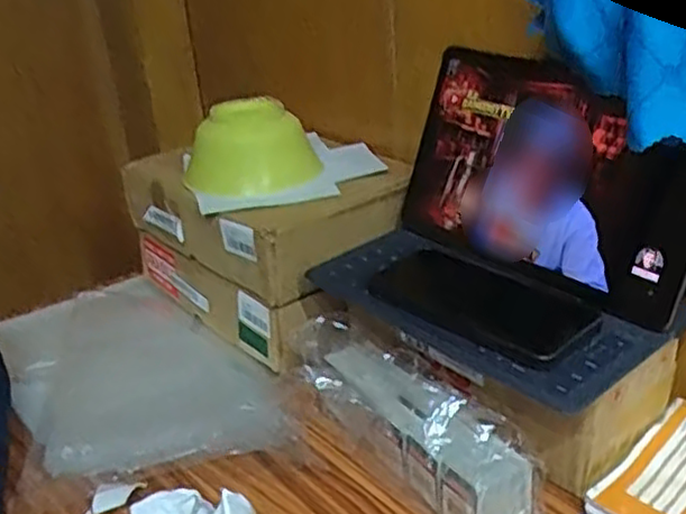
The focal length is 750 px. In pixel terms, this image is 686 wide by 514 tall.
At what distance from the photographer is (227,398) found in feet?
2.118

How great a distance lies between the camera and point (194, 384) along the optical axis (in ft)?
2.185

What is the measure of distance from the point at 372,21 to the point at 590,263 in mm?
342

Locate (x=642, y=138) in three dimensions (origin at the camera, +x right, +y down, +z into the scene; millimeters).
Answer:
(164, -65, 404)

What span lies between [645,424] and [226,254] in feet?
1.262

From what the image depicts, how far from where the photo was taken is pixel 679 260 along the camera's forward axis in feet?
1.698

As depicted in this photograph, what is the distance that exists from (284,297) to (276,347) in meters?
0.056

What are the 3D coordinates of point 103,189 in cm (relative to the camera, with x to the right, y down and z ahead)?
(-39.6, -11.3, 126.3)

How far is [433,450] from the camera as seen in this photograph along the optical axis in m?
0.507

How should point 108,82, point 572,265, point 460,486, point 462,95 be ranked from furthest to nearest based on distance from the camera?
point 108,82 > point 462,95 > point 572,265 > point 460,486

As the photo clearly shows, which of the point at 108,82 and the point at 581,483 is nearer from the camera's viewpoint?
the point at 581,483

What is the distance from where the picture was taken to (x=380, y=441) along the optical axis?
22.84 inches

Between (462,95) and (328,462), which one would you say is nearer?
(328,462)

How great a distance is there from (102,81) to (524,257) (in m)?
0.826

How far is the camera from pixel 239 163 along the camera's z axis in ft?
2.395

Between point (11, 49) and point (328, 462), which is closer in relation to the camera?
point (328, 462)

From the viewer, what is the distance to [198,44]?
1076mm

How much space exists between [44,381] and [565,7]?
55.0 centimetres

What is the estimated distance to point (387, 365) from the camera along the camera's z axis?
569 mm

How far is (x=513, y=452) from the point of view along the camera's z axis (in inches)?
19.49

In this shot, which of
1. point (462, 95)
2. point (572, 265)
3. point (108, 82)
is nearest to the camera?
point (572, 265)

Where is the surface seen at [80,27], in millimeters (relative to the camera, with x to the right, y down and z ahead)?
(-388, -340, 1128)

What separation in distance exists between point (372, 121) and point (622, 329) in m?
0.365
